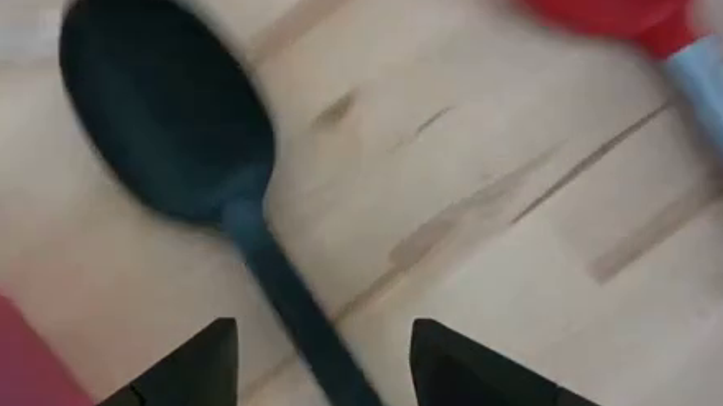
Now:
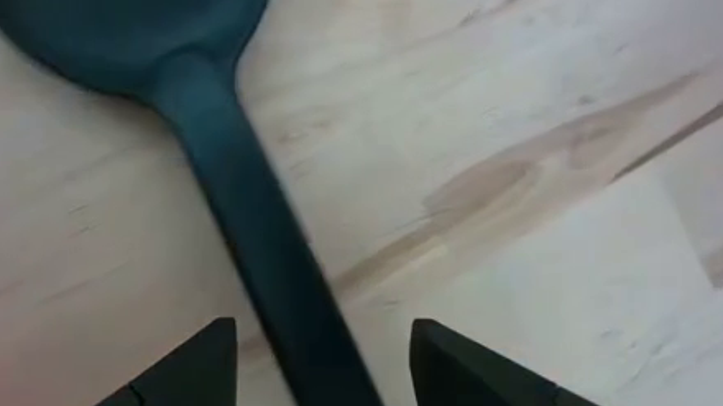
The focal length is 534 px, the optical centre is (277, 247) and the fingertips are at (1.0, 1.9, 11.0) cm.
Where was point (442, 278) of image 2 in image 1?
[410, 299]
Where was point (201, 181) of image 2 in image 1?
[254, 272]
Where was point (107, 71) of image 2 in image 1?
[190, 209]
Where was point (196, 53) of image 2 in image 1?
[238, 195]
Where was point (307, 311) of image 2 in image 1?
[319, 333]
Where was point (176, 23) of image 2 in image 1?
[225, 181]
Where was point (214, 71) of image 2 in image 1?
[250, 204]
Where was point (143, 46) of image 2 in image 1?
[209, 198]
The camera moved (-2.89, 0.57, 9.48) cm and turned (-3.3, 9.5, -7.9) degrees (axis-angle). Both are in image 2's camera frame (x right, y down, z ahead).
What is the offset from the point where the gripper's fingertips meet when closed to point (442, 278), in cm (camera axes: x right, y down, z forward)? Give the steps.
In image 1: (410, 299)
Lens distortion: small
Without the rotation = (410, 299) rotated by (3.3, -9.5, 7.9) degrees = (313, 278)
Shift in x = 313 - 442 = -129 px
Pixels from centre = 313 - 277 = 36 px
Depth = (focal length * move right - pixels from centre * move ahead) / shift = (534 * (-2.89) - 36 * 9.48) / (-129) = (-1543.26 - 341.28) / (-129) = -1884.54 / (-129) = 14.6 cm
Right of the camera = (x - centre x) * depth / focal length = (442 - 277) * 14.6 / 534 = 4.5 cm
Down from the camera = (y - centre y) * depth / focal length = (278 - 247) * 14.6 / 534 = 0.8 cm
From the fingertips = (right, down, depth) - fingertips = (4.5, 0.8, 14.6) - (1.0, 1.9, 11.0) = (3.5, -1.1, 3.6) cm
Between the fingers? no
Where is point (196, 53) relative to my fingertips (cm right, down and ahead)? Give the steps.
In image 1: (238, 195)
Lens distortion: small
Without the rotation = (238, 195) rotated by (3.3, -9.5, 7.9) degrees = (157, 151)
Shift in y = 151 - 53 = 98 px
Pixels from centre = 151 - 247 = -96 px
Depth = (focal length * move down - pixels from centre * move ahead) / shift = (534 * 0.57 - (-96) * 9.48) / 98 = (304.38 - (-910.08)) / 98 = 1214.46 / 98 = 12.4 cm
Right of the camera = (x - centre x) * depth / focal length = (196 - 277) * 12.4 / 534 = -1.9 cm
Down from the camera = (y - centre y) * depth / focal length = (53 - 247) * 12.4 / 534 = -4.5 cm
From the fingertips = (right, down, depth) - fingertips = (-1.9, -4.5, 12.4) - (1.0, 1.9, 11.0) = (-2.9, -6.4, 1.4) cm
Between the fingers? no
